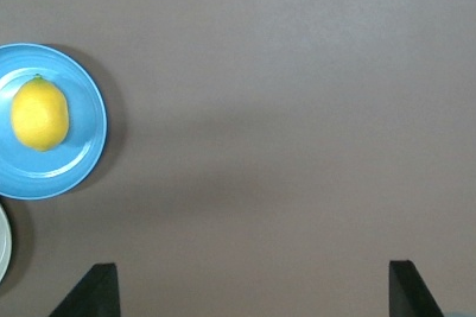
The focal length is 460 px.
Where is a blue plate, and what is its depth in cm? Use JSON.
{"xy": [10, 169], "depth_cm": 58.9}
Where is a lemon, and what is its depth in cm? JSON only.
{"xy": [38, 107], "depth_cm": 53.4}
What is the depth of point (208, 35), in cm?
59.4
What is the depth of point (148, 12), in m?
0.589
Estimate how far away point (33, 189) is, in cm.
58.4
